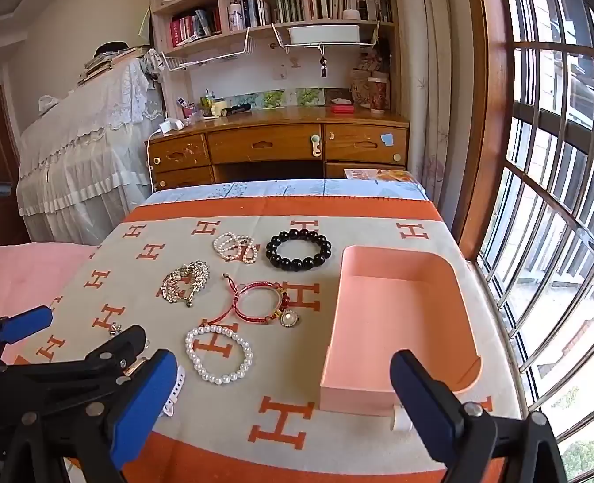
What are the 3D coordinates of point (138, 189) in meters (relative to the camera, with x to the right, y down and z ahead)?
(-0.814, -0.295, 1.222)

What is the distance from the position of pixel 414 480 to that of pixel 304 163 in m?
1.098

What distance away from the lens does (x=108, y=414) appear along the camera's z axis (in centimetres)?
5.4

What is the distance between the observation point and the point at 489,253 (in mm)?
811

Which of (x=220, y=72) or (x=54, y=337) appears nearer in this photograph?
(x=54, y=337)

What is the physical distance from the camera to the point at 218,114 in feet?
4.400

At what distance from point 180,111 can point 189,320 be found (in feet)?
4.728

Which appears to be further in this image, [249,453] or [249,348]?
[249,348]

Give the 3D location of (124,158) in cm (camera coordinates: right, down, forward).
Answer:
(-84.8, -44.3, 111.4)

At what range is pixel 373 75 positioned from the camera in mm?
1172

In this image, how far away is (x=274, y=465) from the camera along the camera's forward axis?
0.155 meters

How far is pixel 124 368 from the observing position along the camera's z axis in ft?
0.347

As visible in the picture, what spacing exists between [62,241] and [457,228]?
224.1cm

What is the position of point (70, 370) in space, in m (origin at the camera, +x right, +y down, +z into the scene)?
(-0.102, 0.054, 0.078)

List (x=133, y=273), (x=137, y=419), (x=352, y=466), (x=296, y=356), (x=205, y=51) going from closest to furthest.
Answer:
(x=137, y=419) → (x=352, y=466) → (x=296, y=356) → (x=133, y=273) → (x=205, y=51)

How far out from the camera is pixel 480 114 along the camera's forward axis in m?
0.611

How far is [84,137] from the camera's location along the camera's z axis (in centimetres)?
109.9

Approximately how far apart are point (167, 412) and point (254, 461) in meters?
0.092

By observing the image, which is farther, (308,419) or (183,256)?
(183,256)

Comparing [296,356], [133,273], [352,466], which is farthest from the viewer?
[133,273]

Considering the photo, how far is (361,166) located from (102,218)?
1.403 m

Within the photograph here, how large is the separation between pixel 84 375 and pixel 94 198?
61.25 inches

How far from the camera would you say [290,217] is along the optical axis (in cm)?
46.3
